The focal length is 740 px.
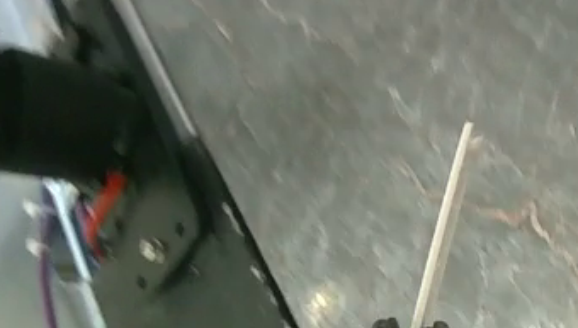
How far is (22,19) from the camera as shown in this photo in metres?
0.543

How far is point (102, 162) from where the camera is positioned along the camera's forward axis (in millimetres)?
398

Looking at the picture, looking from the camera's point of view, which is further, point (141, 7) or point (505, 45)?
point (141, 7)

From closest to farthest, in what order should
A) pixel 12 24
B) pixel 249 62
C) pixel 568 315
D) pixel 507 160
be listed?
pixel 568 315, pixel 507 160, pixel 249 62, pixel 12 24

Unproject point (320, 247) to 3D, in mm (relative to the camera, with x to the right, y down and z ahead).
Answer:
(14, 34, 303)

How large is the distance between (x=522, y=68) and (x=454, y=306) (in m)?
0.085

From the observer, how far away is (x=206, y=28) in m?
0.387

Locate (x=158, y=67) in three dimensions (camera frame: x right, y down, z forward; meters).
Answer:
(-0.066, -0.050, 0.415)

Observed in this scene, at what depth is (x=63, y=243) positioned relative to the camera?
17.89 inches

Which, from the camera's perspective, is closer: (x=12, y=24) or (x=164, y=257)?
(x=164, y=257)

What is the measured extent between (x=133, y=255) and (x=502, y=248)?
21.5 cm

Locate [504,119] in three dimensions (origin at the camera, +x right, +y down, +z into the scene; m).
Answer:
(0.073, -0.015, 0.245)

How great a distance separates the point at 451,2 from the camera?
27.1 cm

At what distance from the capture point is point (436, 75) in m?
0.271

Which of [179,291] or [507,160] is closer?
[507,160]

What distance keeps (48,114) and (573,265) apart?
0.260m

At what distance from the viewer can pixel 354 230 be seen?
29.0cm

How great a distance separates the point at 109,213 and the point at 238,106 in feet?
0.343

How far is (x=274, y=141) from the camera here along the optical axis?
1.100 ft

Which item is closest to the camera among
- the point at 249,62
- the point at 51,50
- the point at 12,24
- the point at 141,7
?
the point at 249,62

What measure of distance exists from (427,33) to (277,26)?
88 mm

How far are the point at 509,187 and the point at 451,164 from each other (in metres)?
0.027

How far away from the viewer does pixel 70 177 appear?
398mm
